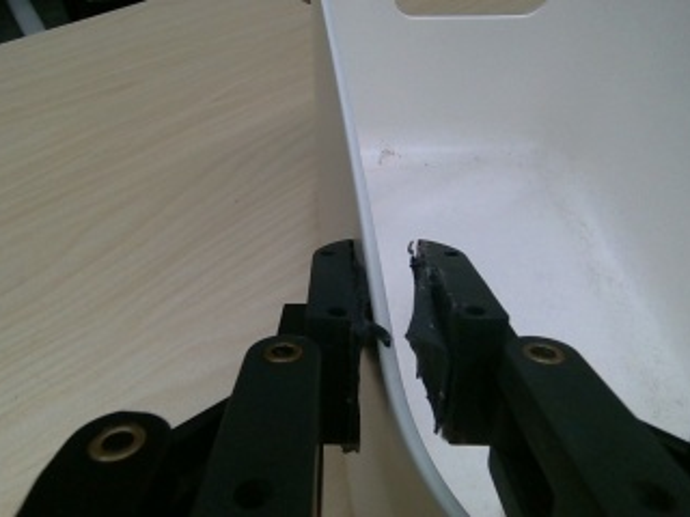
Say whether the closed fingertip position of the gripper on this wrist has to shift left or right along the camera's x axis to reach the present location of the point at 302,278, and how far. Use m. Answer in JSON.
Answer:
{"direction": "left", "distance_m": 0.033}

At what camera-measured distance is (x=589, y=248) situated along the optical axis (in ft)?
0.853

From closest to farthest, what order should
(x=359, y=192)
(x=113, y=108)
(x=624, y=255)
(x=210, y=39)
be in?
(x=359, y=192) → (x=624, y=255) → (x=113, y=108) → (x=210, y=39)

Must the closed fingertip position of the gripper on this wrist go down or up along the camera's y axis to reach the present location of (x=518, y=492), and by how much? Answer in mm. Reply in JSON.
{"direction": "down", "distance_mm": 26}

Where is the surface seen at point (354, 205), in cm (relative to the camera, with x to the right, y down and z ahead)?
(0.2, -1.4, 12.0)

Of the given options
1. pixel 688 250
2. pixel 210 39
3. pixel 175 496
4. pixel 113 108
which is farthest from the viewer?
pixel 210 39

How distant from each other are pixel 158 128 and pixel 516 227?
0.247 meters

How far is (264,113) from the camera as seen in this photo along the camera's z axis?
340mm

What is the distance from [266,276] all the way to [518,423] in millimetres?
201

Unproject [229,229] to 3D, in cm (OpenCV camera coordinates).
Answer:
(-6.7, -1.7, 27.2)

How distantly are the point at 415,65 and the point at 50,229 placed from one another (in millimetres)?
232

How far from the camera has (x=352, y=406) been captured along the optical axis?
81 millimetres

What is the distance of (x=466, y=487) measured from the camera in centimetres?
18.3

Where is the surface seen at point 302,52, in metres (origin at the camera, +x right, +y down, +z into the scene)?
(-0.035, -0.172, 0.390)

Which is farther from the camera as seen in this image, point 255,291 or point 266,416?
point 255,291

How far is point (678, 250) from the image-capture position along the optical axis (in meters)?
0.234

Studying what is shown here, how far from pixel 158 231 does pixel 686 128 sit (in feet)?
0.932

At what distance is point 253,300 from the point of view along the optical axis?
244 millimetres

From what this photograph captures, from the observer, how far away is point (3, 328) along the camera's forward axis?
23.0 cm

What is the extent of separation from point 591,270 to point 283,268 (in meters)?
0.167

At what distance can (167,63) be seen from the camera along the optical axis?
14.74 inches

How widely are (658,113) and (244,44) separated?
311mm

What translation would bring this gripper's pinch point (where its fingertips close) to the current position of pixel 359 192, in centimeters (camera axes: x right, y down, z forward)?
(-0.7, -2.4, 0.3)

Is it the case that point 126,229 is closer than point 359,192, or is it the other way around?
point 359,192

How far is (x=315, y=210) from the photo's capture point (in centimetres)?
28.4

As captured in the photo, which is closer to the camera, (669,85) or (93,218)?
(669,85)

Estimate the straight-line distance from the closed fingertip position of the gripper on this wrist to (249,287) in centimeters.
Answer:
14.9
